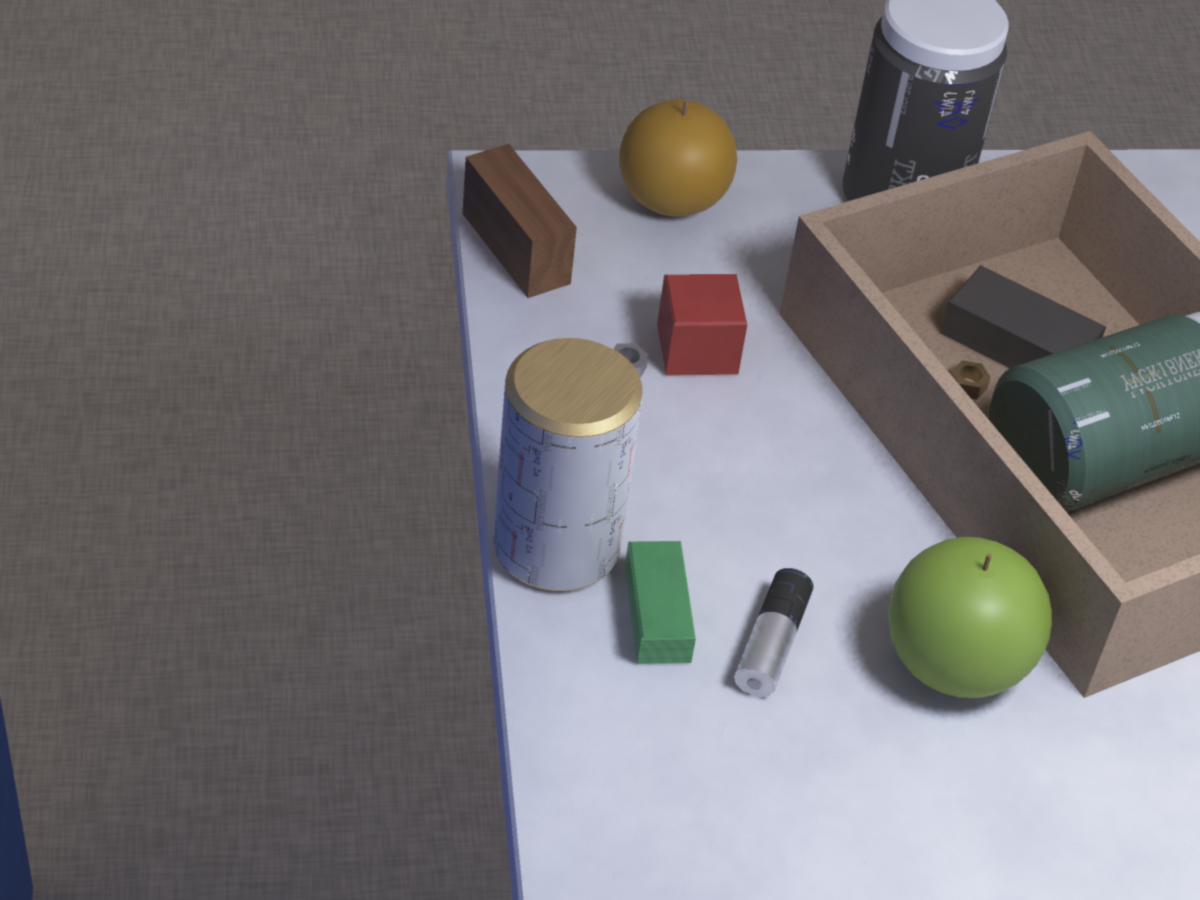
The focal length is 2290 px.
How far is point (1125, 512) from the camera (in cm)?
123.1
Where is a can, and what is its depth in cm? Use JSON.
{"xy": [565, 462], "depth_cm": 108.9}
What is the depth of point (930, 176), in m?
1.337
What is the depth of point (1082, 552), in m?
1.111
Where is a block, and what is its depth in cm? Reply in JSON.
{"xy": [659, 602], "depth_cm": 113.6}
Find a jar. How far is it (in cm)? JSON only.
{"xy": [925, 92], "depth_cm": 129.4}
